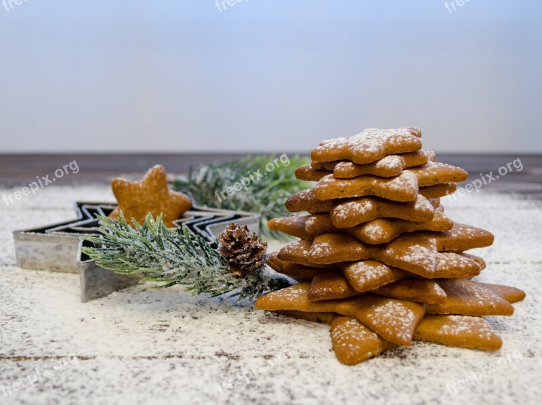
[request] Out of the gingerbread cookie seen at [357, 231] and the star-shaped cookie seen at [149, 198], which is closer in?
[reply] The gingerbread cookie.
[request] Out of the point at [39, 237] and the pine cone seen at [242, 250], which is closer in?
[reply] The pine cone seen at [242, 250].
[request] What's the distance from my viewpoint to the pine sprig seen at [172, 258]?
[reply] 0.416m.
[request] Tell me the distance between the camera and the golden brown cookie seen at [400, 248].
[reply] 0.388m.
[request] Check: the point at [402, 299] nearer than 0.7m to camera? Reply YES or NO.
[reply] YES.
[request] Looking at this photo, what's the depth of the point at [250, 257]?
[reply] 0.419m.
